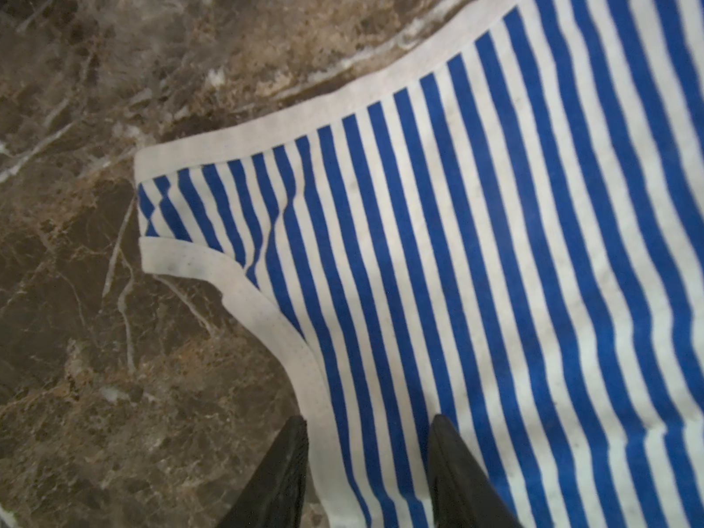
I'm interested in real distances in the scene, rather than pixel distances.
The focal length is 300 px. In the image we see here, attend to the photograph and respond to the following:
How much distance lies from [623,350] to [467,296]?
0.150 feet

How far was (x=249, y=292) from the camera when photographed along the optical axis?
4.54 inches

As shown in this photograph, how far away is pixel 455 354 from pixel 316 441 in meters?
0.058

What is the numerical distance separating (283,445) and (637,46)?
14.5cm

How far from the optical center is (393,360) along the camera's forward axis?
0.327 feet

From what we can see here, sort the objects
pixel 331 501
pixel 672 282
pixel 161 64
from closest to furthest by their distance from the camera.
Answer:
pixel 672 282
pixel 331 501
pixel 161 64

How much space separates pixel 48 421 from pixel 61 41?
0.166m

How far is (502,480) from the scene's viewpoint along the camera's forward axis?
3.57 inches

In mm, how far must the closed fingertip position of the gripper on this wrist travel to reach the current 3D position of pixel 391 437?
11

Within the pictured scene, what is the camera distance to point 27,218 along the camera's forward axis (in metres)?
0.149

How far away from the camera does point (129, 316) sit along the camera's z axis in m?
0.132

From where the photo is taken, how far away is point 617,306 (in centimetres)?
8.2

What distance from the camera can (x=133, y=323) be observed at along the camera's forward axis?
0.432 feet

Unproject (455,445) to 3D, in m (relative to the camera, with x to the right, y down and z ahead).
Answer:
(0.028, 0.045, 0.078)

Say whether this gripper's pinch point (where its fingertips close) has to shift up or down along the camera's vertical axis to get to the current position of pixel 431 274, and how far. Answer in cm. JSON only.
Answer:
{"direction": "up", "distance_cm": 4.7}

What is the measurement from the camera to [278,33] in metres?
0.113

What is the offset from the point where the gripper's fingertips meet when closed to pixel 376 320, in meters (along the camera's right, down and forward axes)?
(0.003, -0.032, 0.006)

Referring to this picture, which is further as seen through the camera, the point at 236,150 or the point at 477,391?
the point at 236,150

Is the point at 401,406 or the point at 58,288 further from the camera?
the point at 58,288

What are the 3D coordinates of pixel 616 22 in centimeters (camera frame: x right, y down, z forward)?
(7.8, -6.7, 8.3)

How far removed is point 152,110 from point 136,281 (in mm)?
68

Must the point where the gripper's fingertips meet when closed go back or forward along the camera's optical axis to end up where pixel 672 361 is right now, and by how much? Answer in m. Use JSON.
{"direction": "back", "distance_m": 0.017}

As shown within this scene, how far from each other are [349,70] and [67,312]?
15.9 centimetres

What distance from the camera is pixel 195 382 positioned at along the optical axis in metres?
0.123

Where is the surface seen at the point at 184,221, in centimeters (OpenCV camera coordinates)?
(-6.7, -1.6, 12.4)

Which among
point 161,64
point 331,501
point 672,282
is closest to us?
point 672,282
